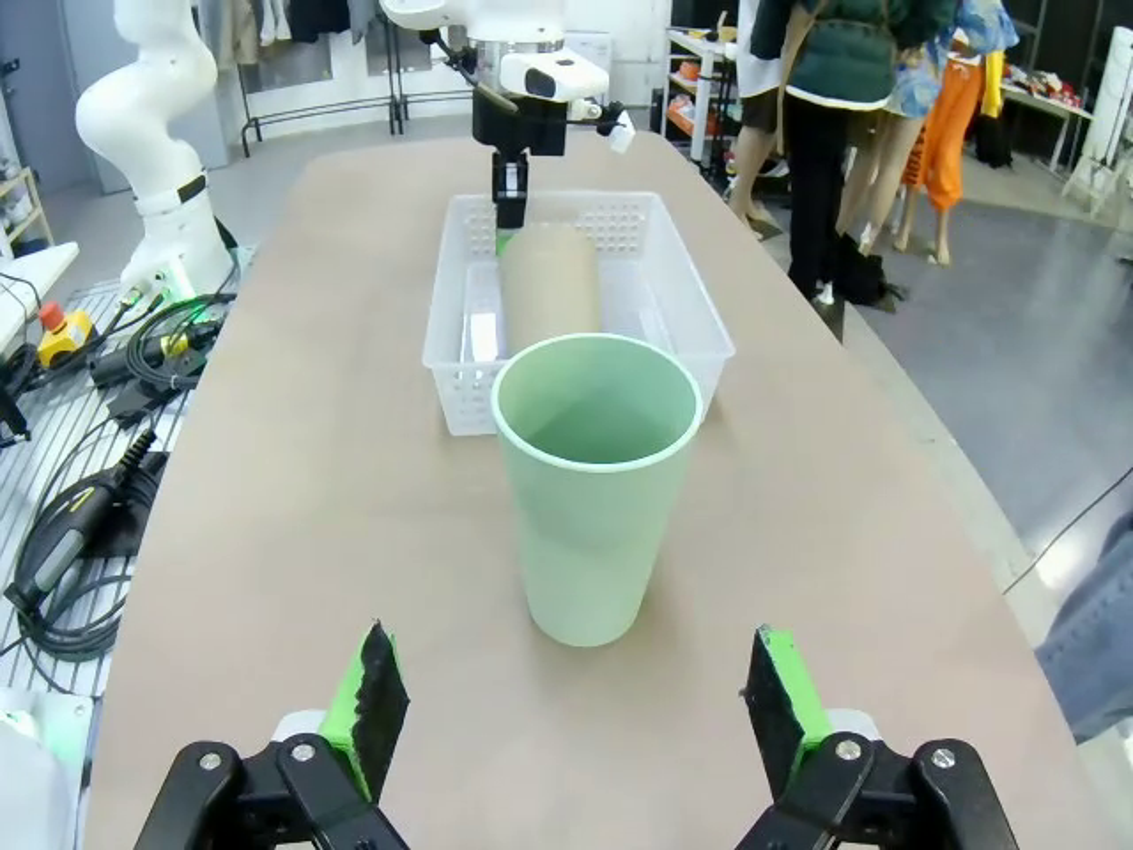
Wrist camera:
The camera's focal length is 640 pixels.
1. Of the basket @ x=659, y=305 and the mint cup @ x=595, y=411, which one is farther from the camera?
basket
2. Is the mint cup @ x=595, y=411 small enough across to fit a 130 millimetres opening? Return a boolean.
true
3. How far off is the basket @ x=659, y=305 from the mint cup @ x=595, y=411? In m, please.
0.306
